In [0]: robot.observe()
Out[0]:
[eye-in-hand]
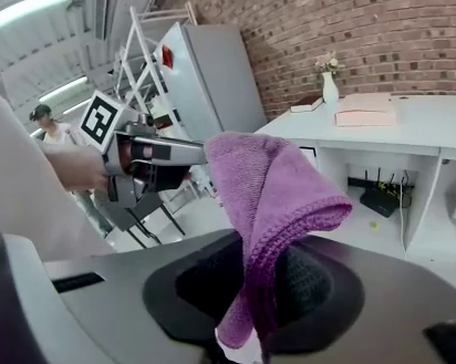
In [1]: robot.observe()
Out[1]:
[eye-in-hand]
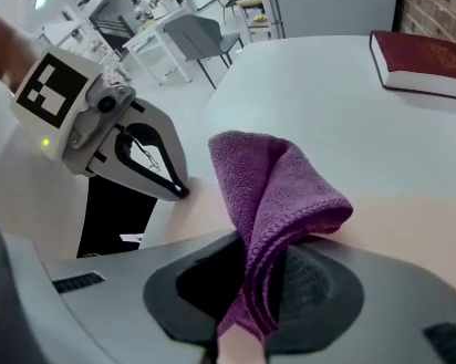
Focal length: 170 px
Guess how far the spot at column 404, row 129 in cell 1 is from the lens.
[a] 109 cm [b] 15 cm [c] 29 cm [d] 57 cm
b
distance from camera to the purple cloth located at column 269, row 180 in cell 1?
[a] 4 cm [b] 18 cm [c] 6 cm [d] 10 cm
d
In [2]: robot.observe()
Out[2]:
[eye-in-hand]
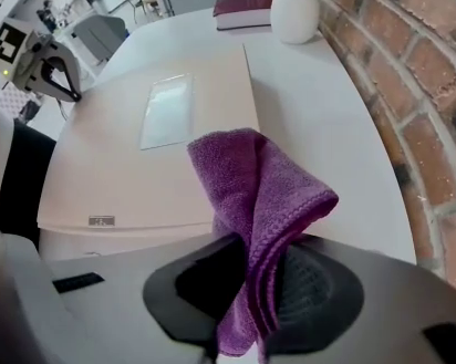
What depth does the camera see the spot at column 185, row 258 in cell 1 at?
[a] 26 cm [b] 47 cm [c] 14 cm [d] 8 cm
d
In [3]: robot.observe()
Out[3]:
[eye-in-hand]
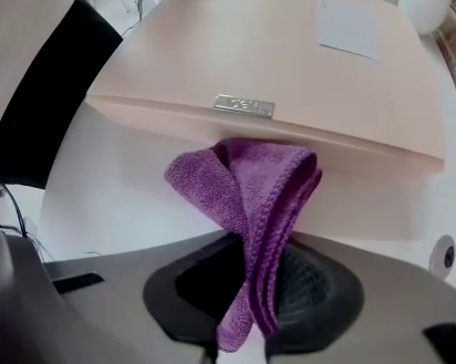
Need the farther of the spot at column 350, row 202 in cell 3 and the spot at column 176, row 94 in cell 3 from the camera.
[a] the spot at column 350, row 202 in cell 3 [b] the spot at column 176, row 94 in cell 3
a
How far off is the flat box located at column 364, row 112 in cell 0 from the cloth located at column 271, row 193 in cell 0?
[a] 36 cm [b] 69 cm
b
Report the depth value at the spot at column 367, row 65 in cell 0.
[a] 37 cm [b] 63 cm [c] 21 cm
b
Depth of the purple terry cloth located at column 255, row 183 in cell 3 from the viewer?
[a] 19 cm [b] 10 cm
b
